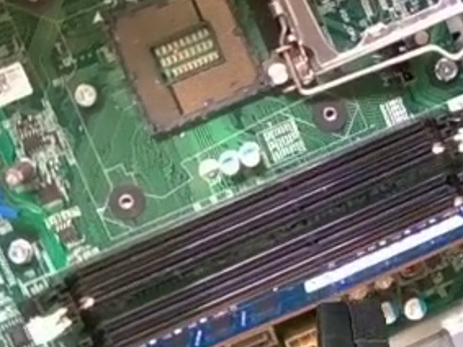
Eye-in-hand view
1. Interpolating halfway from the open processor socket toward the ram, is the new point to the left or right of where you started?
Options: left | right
right
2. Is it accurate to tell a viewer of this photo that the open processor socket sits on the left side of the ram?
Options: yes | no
yes
